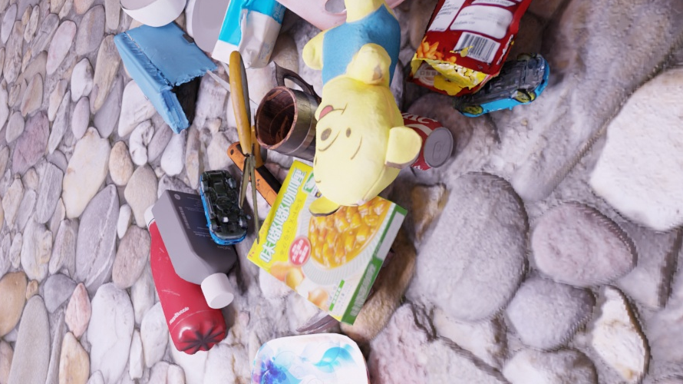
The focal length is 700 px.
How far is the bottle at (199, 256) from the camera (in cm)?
95.8
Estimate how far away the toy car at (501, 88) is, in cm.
67.8
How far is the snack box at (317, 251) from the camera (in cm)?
77.5
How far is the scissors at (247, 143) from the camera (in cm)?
82.9
